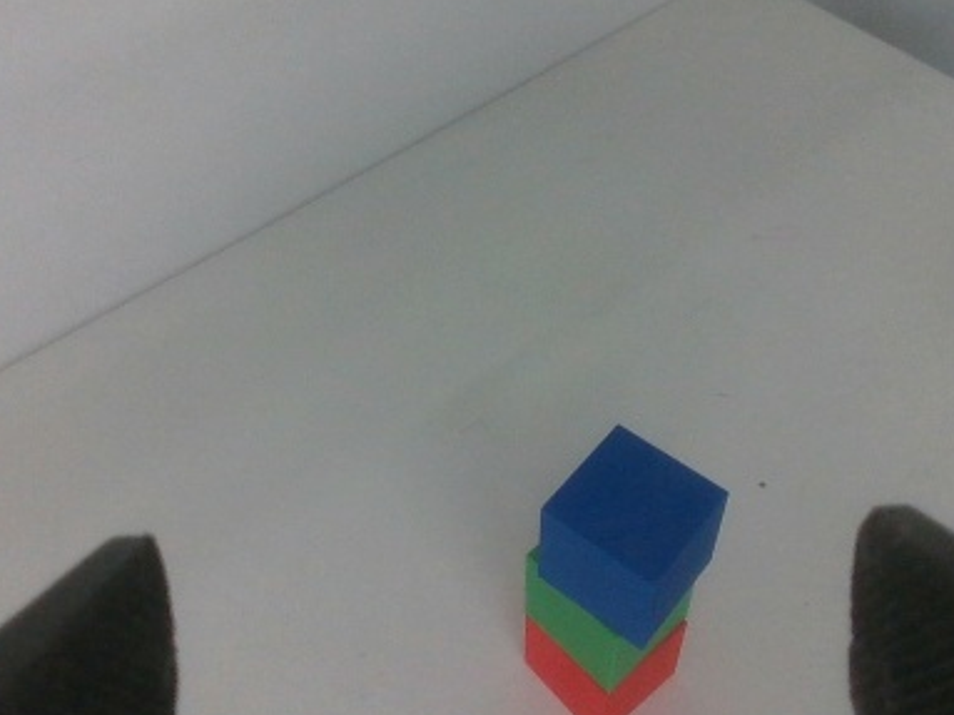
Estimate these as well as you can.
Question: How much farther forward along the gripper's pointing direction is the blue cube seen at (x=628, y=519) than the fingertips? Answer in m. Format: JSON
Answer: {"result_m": 0.24}

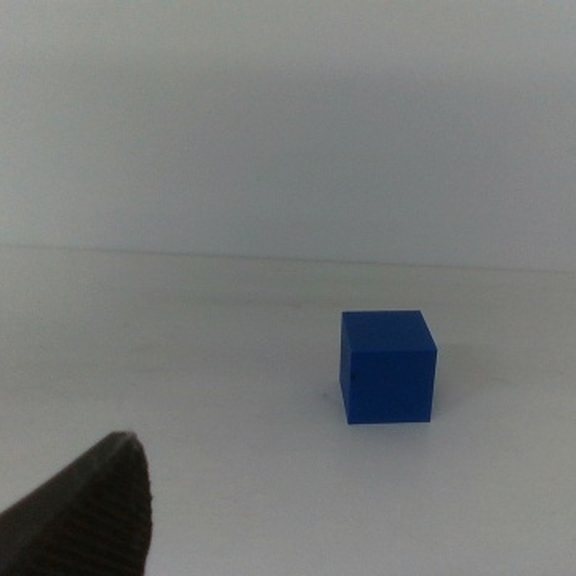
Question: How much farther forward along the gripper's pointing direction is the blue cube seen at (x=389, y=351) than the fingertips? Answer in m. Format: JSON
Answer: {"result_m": 0.27}

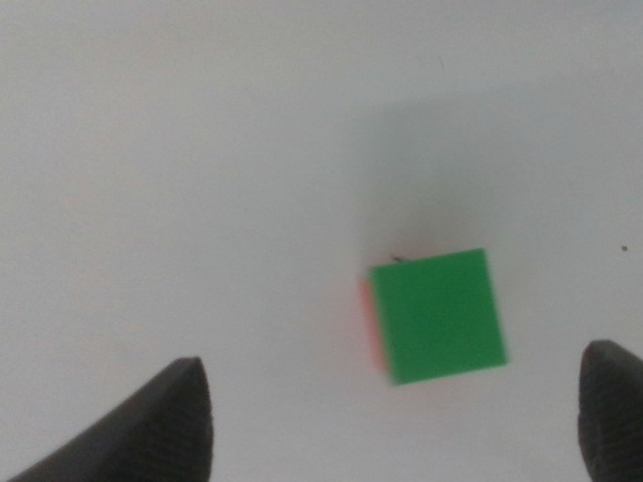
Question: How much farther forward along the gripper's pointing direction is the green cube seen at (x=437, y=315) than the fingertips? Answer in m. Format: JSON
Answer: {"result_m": 0.11}

